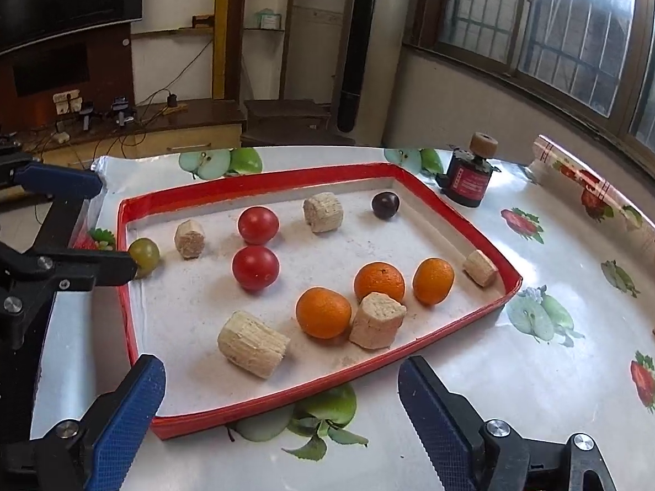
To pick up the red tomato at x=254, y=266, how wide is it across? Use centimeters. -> 3.1 cm
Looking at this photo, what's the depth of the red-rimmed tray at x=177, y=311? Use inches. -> 8.8 in
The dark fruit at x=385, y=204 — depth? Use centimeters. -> 31.5 cm
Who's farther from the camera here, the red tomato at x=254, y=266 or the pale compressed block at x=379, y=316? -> the red tomato
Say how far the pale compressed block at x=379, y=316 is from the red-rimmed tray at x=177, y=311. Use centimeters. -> 13.3 cm
